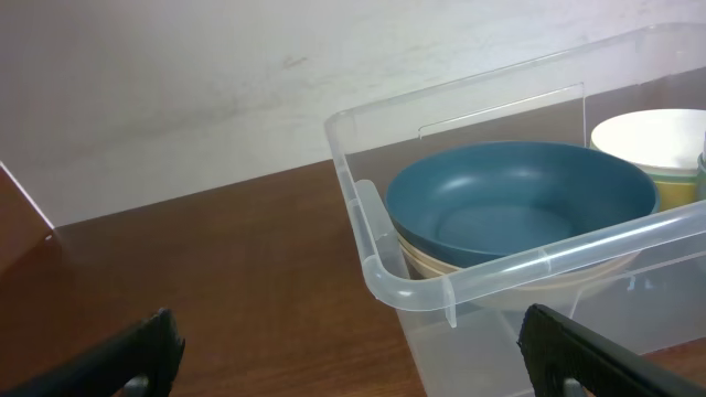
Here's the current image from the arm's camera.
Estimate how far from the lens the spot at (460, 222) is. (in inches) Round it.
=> Around 14 inches.
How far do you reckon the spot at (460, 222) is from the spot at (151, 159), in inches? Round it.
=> Around 21 inches.
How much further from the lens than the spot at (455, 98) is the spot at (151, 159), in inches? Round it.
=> Around 9 inches.
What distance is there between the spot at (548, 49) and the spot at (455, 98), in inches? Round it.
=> Around 12 inches.
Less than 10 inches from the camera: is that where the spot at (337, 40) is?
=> No.
